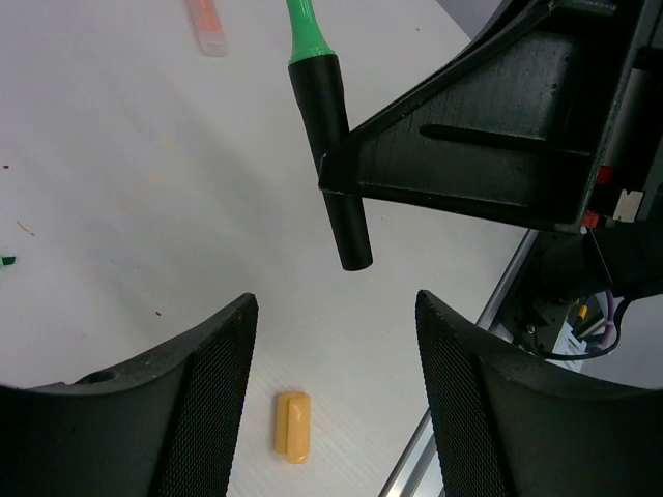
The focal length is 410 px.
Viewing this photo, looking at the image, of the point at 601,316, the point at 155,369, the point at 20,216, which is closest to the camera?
the point at 155,369

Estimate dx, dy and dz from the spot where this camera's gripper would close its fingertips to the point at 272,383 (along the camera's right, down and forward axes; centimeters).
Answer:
(-4.5, 7.7, 14.2)

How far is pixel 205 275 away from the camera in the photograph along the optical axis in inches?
11.69

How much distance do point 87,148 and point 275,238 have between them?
15.0cm

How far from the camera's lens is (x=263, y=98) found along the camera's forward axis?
0.377m

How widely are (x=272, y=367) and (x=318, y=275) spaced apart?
8.3 centimetres

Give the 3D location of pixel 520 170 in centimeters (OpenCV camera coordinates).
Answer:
(5.8, -2.5, 12.7)

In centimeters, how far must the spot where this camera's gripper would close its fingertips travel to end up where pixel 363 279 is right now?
20.9

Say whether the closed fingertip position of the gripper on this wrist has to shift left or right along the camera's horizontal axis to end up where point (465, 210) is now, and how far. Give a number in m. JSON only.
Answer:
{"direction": "right", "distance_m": 0.043}

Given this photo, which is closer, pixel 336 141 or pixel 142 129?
pixel 336 141

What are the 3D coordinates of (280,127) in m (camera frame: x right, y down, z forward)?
(-0.053, -0.113, 0.374)

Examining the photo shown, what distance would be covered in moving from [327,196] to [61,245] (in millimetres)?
215

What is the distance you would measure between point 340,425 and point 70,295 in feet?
0.673

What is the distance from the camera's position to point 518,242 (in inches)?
18.59

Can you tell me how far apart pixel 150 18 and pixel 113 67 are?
0.068 meters

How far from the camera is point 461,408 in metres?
0.094

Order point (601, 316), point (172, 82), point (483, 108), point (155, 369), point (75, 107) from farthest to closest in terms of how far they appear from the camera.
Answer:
point (601, 316) → point (172, 82) → point (75, 107) → point (483, 108) → point (155, 369)

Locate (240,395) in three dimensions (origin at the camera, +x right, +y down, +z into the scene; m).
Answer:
(-0.030, 0.045, 0.127)

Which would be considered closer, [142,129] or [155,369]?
[155,369]

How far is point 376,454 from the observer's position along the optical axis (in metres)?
0.308

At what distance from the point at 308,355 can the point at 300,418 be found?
0.047 m

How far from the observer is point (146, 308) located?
27.2 cm

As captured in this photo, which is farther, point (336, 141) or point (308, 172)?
point (308, 172)

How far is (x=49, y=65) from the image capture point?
0.299 metres

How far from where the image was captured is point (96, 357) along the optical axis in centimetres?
24.9

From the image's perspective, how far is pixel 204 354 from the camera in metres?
0.092

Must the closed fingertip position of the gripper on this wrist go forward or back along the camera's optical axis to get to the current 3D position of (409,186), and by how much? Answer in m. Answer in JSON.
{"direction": "back", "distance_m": 0.018}
